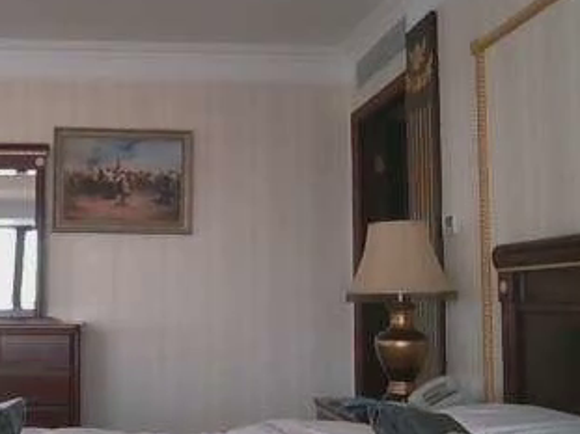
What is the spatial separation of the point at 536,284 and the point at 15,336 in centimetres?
239.2

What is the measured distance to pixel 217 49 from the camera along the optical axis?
4.359 metres

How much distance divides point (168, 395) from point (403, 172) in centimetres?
185.0

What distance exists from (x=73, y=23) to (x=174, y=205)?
1.158 m

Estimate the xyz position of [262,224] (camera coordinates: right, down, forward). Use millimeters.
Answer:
(-171, 46, 4316)

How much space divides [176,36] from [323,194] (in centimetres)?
125.8

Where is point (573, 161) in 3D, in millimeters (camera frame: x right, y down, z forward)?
(845, -166, 2393)

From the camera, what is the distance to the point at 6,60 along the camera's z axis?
4.064 metres

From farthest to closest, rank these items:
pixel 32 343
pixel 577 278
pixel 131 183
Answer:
pixel 131 183 → pixel 32 343 → pixel 577 278

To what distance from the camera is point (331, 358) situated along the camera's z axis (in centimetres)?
431.7

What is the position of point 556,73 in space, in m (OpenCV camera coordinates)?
(0.825, -0.450, 2.487)

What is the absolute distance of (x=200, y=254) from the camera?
13.823 ft

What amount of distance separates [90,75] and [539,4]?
253.6 centimetres

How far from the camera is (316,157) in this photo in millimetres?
4435

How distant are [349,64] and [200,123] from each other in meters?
0.975

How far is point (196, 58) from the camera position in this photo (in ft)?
14.233

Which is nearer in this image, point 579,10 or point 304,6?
point 579,10

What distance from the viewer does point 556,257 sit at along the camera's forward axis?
2359 millimetres

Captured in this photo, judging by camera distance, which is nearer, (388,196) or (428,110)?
(428,110)

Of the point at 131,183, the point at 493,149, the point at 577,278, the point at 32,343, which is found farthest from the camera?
the point at 131,183

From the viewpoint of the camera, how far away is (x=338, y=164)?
14.629 feet

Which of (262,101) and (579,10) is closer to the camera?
(579,10)

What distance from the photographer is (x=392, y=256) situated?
300.0cm
